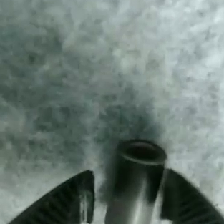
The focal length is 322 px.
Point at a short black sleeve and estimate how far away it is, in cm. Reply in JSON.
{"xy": [134, 186], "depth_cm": 10.9}
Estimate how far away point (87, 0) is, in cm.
11.1
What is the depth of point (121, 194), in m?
0.113
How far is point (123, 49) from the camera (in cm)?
11.5
